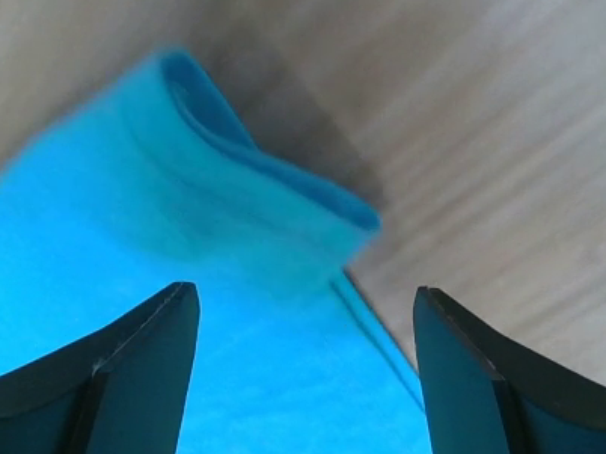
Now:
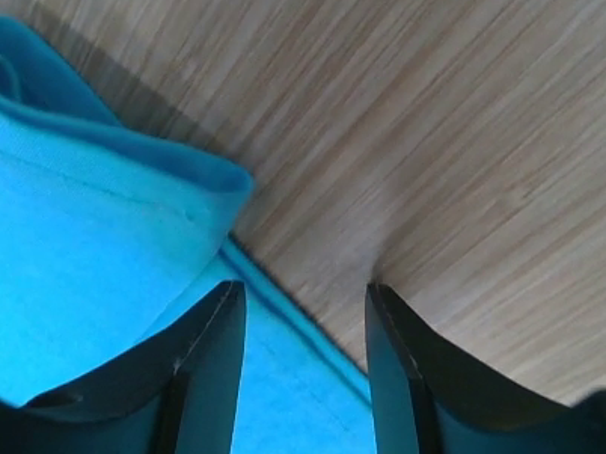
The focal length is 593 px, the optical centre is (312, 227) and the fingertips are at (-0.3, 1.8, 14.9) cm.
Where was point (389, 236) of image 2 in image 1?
[489, 273]
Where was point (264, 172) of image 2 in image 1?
[392, 213]
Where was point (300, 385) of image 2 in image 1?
[371, 404]
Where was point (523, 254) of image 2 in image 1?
[596, 294]
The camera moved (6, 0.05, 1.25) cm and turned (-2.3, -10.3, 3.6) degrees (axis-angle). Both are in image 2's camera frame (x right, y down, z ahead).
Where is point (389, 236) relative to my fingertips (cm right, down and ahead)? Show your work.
Same point in image 1: (489, 273)
Lens distortion: small
Corrected for the turn = (489, 273) rotated by (2.3, 10.3, -3.6) degrees = (615, 236)
Parallax in x = 615 - 389 = 226 px
Pixels from centre = 615 - 312 = 303 px
Depth = (focal length · move right - pixels from centre · move ahead) / parallax = (593 · 6 - 303 · 1.25) / 226 = (3558 - 378.75) / 226 = 3179.25 / 226 = 14.1 cm
Right of the camera = (x - centre x) · depth / focal length = (389 - 312) · 14.1 / 593 = 1.8 cm
Down from the camera = (y - centre y) · depth / focal length = (236 - 227) · 14.1 / 593 = 0.2 cm
Offset = (right, down, depth) - fingertips = (1.8, 0.2, 14.1) - (-0.3, 1.8, 14.9) = (2.1, -1.6, -0.8) cm
Between the fingers? maybe
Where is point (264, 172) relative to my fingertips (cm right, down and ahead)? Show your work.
Same point in image 1: (392, 213)
Lens distortion: small
Corrected for the turn = (392, 213) rotated by (2.3, 10.3, -3.6) degrees = (503, 179)
Parallax in x = 503 - 264 = 239 px
Pixels from centre = 503 - 312 = 191 px
Depth = (focal length · move right - pixels from centre · move ahead) / parallax = (593 · 6 - 191 · 1.25) / 239 = (3558 - 238.75) / 239 = 3319.25 / 239 = 13.9 cm
Right of the camera = (x - centre x) · depth / focal length = (264 - 312) · 13.9 / 593 = -1.1 cm
Down from the camera = (y - centre y) · depth / focal length = (172 - 227) · 13.9 / 593 = -1.3 cm
Offset = (right, down, depth) - fingertips = (-1.1, -1.3, 13.9) - (-0.3, 1.8, 14.9) = (-0.8, -3.1, -1.0) cm
Between the fingers? no
